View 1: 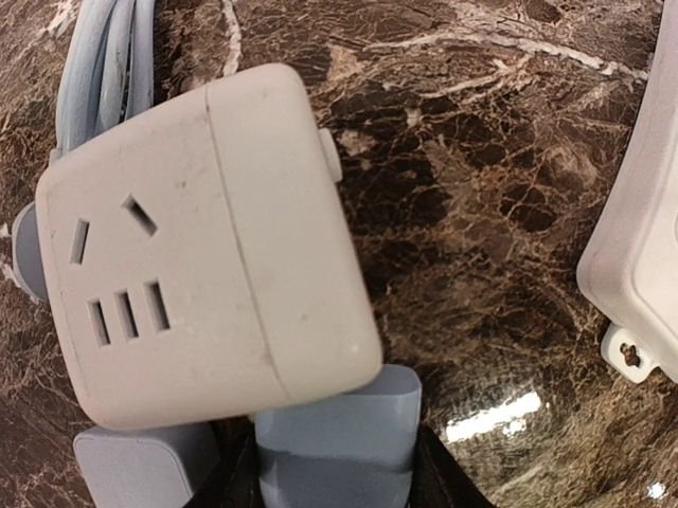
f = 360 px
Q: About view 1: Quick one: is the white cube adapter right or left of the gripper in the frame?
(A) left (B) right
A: A
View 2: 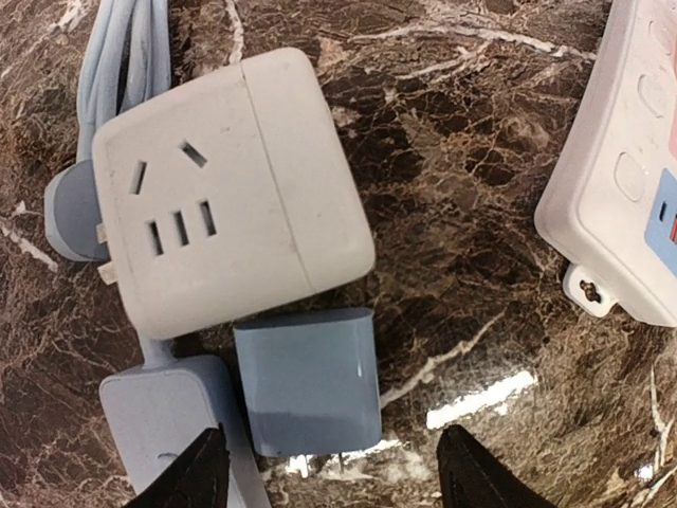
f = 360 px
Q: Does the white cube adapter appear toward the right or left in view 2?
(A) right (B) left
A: B
